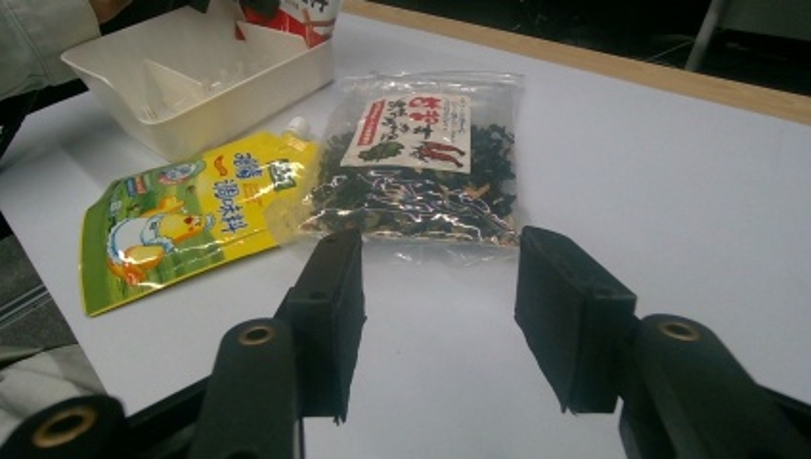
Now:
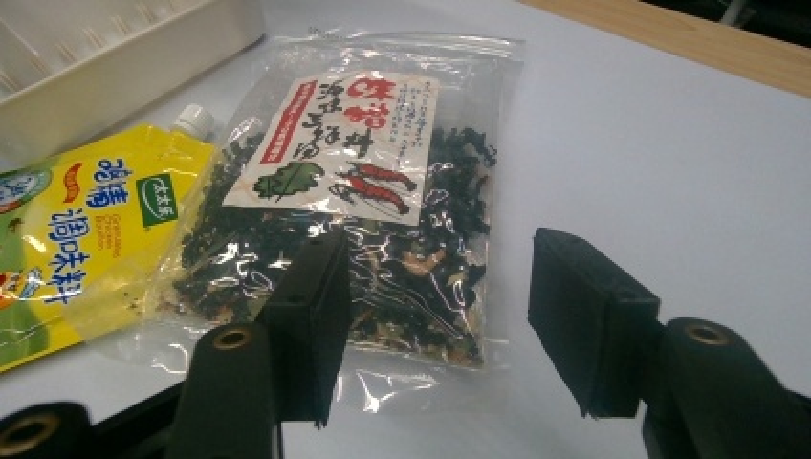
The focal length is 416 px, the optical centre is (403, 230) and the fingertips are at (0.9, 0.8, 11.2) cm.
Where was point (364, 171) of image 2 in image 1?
[430, 145]
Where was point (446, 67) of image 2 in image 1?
[473, 90]
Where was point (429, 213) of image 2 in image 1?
[476, 167]
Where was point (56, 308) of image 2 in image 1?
[229, 235]
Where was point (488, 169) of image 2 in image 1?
[510, 145]
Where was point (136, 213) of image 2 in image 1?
[269, 182]
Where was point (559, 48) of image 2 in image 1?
[548, 79]
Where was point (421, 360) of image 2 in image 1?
[482, 245]
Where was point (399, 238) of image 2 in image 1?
[459, 179]
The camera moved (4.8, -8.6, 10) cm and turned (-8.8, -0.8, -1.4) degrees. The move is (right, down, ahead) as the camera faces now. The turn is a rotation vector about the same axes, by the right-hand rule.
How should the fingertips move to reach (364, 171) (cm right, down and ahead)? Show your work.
Same point in image 1: (430, 145)
Lens distortion: small
With the camera's turn undone = (430, 145) rotated by (8.8, 0.8, 1.4) degrees = (440, 76)
Shift in y = 76 - 171 = -95 px
Pixels from centre = 76 - 230 = -154 px
Depth = (focal length × move down - pixels from centre × move ahead) / shift = (416 × (-8.6) - (-154) × 10) / (-95) = (-3577.6 - (-1540)) / (-95) = -2037.6 / (-95) = 21.4 cm
Right of the camera = (x - centre x) × depth / focal length = (364 - 403) × 21.4 / 416 = -2.0 cm
Down from the camera = (y - centre y) × depth / focal length = (171 - 230) × 21.4 / 416 = -3.0 cm
From the fingertips = (right, down, depth) - fingertips = (-2.0, -3.0, 21.4) - (0.9, 0.8, 11.2) = (-2.9, -3.8, 10.2) cm
Between the fingers? no
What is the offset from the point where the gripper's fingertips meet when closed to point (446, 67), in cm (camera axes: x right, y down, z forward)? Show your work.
Same point in image 1: (473, 90)
Lens distortion: small
With the camera's turn undone = (473, 90) rotated by (8.8, 0.8, 1.4) degrees = (488, 16)
Shift in y = 16 - 67 = -51 px
Pixels from centre = 16 - 230 = -214 px
Depth = (focal length × move down - pixels from centre × move ahead) / shift = (416 × (-8.6) - (-214) × 10) / (-51) = (-3577.6 - (-2140)) / (-51) = -1437.6 / (-51) = 28.2 cm
Right of the camera = (x - centre x) × depth / focal length = (446 - 403) × 28.2 / 416 = 2.9 cm
Down from the camera = (y - centre y) × depth / focal length = (67 - 230) × 28.2 / 416 = -11.0 cm
From the fingertips = (right, down, depth) - fingertips = (2.9, -11.0, 28.2) - (0.9, 0.8, 11.2) = (2.0, -11.8, 17.0) cm
Between the fingers? no
